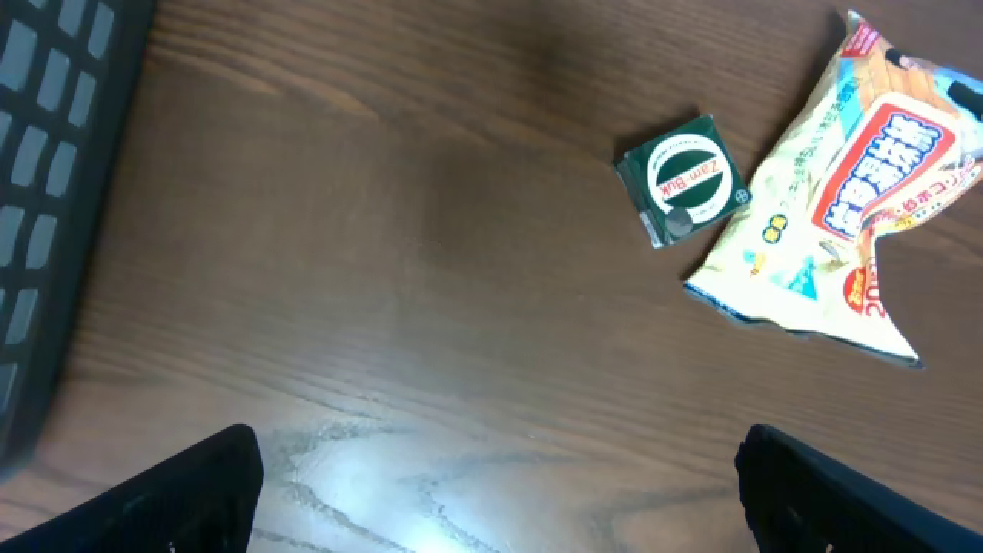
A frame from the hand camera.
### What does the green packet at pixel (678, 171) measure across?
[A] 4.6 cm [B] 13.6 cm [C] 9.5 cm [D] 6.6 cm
D

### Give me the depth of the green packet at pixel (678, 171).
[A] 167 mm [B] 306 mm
B

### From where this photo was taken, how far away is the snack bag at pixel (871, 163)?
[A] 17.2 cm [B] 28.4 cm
B

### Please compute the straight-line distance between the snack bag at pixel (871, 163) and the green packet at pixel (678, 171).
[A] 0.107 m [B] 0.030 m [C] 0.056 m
A

